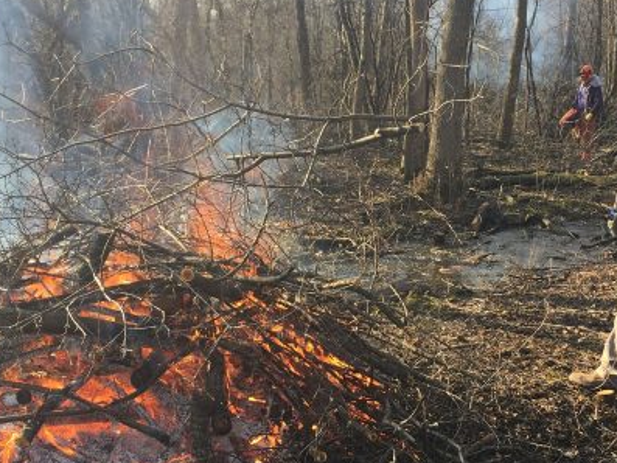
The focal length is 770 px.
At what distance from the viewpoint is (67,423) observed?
126 inches

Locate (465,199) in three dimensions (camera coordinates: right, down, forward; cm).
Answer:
(202, -41, 988)

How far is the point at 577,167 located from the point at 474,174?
2292 mm

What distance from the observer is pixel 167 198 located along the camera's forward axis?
3.73 metres

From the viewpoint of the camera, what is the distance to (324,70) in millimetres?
18390

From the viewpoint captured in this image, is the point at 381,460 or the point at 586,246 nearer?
the point at 381,460

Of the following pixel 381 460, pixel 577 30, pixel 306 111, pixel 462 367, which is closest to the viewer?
pixel 381 460

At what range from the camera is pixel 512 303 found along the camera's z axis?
19.7 ft

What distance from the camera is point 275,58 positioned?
25.6 meters

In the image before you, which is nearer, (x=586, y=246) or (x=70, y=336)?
(x=70, y=336)

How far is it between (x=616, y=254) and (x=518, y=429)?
4455 millimetres

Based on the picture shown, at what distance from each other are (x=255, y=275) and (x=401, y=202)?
20.3 ft

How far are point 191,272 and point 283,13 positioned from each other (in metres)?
24.1

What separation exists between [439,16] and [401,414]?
10111 millimetres

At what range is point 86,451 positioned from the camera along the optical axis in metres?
3.20

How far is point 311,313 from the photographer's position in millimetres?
3626

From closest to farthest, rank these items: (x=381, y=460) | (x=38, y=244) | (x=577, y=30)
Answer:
(x=381, y=460) < (x=38, y=244) < (x=577, y=30)

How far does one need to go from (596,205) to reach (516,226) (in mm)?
1431

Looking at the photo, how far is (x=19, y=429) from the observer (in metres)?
3.16

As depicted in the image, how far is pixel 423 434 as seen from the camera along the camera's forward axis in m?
3.41

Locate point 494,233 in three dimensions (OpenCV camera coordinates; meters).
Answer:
(2.18, 0.03, 8.94)

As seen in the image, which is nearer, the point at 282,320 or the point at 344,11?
the point at 282,320

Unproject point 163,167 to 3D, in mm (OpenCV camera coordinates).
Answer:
(-752, -337, 4099)
